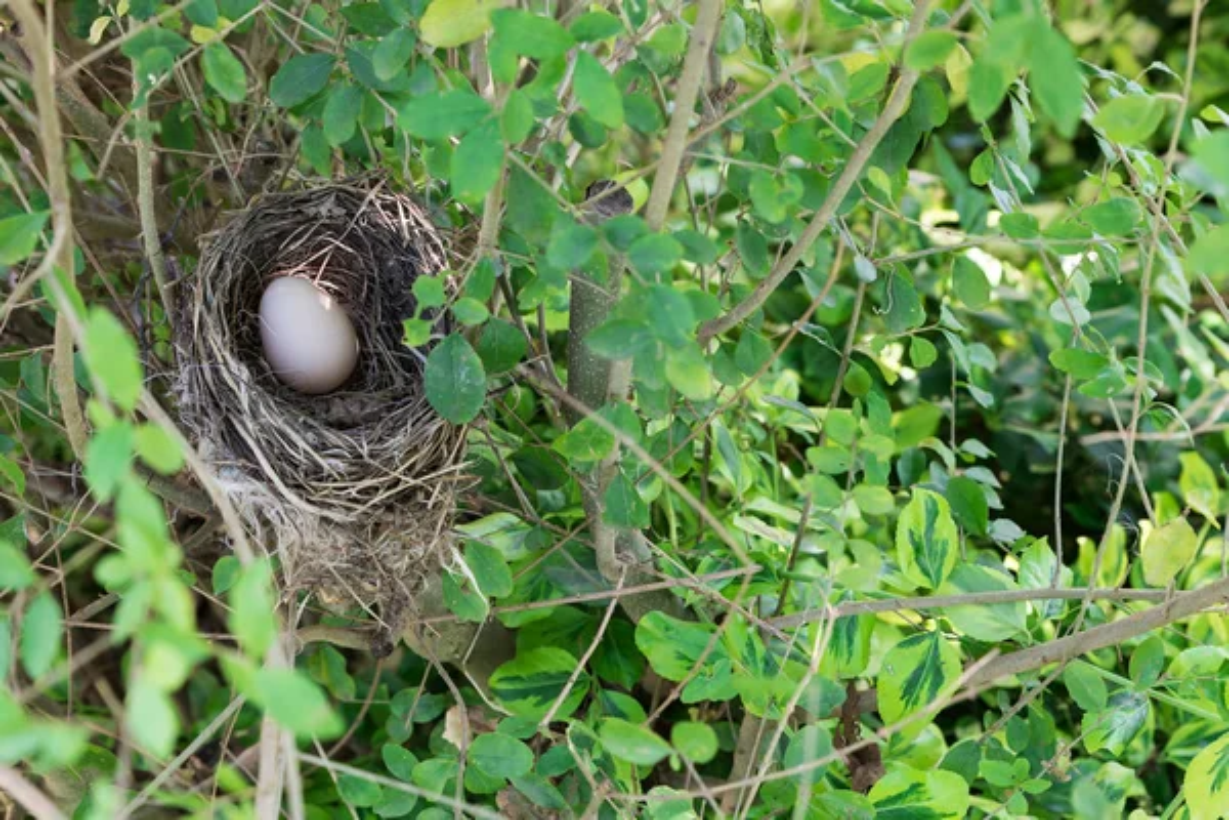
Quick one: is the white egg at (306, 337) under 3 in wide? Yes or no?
Yes
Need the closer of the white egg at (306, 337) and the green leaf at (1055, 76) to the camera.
The green leaf
